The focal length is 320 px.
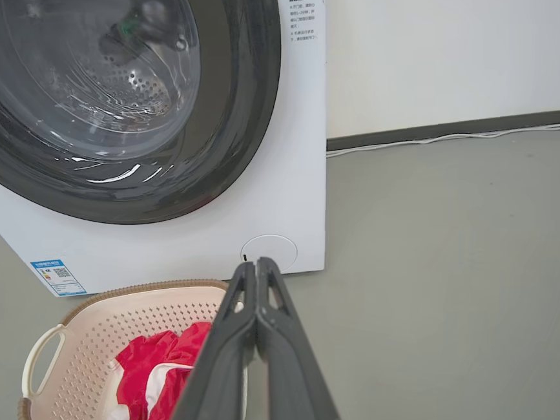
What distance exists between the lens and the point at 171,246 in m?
0.629

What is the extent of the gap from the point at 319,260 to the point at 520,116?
961mm

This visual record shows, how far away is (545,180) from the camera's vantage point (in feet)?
2.881

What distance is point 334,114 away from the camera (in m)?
1.103

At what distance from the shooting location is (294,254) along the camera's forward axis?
2.214ft

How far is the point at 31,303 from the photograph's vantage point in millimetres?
675

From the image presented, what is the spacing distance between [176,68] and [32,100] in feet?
0.762

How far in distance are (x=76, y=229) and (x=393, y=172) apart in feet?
2.779

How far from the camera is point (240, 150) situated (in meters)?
0.476

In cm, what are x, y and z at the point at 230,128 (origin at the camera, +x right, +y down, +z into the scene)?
(-7.2, -11.5, 46.0)

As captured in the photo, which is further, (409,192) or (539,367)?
(409,192)

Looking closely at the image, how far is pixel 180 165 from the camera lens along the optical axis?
1.626 ft

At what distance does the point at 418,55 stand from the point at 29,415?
49.20 inches

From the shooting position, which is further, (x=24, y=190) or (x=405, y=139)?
(x=405, y=139)

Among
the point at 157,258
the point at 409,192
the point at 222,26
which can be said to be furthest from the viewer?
the point at 409,192

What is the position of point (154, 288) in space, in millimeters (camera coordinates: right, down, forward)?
(-221, 137, 533)

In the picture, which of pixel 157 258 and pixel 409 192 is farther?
pixel 409 192

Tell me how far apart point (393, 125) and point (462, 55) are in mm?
269

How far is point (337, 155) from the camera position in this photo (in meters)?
1.123

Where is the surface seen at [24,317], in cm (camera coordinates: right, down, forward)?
(-57.6, 24.0, 64.4)

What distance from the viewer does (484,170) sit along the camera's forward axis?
0.943 metres

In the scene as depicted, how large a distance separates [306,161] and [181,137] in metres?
0.204

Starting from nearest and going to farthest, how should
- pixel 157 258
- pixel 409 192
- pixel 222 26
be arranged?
pixel 222 26, pixel 157 258, pixel 409 192
